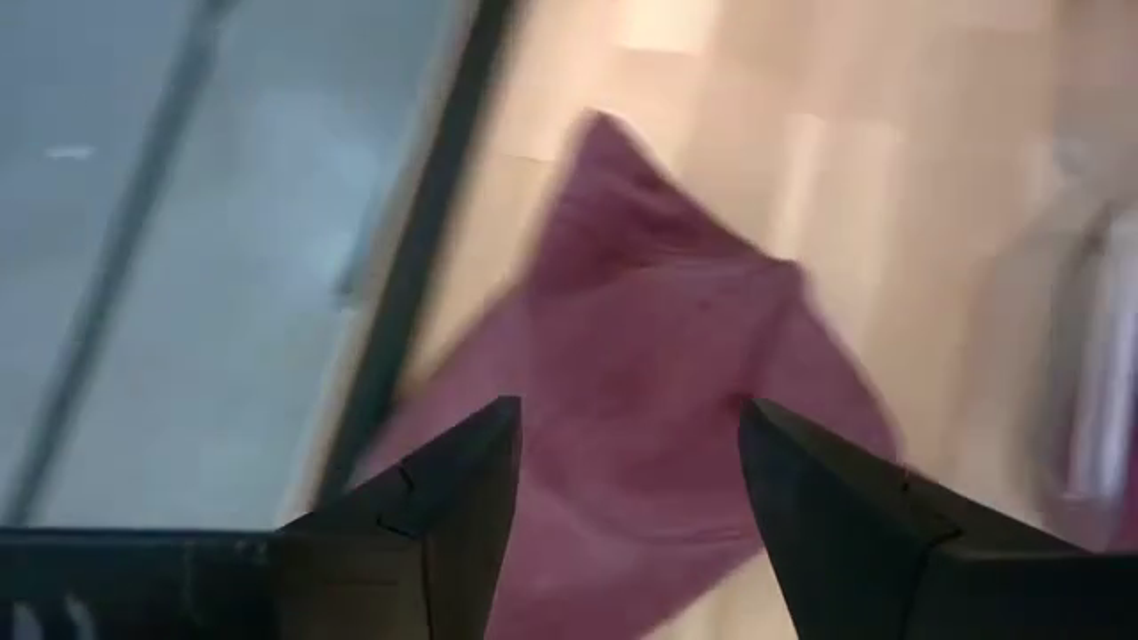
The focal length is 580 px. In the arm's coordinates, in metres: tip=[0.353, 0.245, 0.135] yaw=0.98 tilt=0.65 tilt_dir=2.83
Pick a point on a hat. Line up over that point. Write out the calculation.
Hat: at (649, 381)
Where the gripper would land: (667, 458)
Error right in the image ≈ -0.006 m
Error up in the image ≈ 0.033 m
Image right, in the arm's axes = (cos(yaw), sin(yaw)) = (cos(0.98), sin(0.98)) = (0.557, 0.830)
Image up, in the arm's axes = (-sin(yaw), cos(yaw)) = (-0.830, 0.557)
Move = error right × image right + error up × image up = -0.006 × (0.557, 0.830) + 0.033 × (-0.830, 0.557) = (-0.031, 0.013) m
Target = tip + move = (0.353, 0.245) + (-0.031, 0.013) = (0.322, 0.258) m
Distance to move = √((-0.031)² + 0.013²) = 0.034 m
Lined up before moving (within 0.02 m)? 0.034 ≥ 0.02, so no
